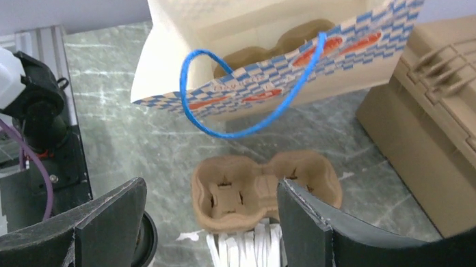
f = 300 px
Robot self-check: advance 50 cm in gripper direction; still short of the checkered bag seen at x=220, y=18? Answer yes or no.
No.

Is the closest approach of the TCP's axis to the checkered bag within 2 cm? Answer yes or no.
No.

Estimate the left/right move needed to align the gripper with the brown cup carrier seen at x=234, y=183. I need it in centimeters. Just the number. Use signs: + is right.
+2.4

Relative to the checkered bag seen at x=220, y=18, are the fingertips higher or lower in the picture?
Lower.

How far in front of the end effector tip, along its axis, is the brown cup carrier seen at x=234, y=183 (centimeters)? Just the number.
17.2

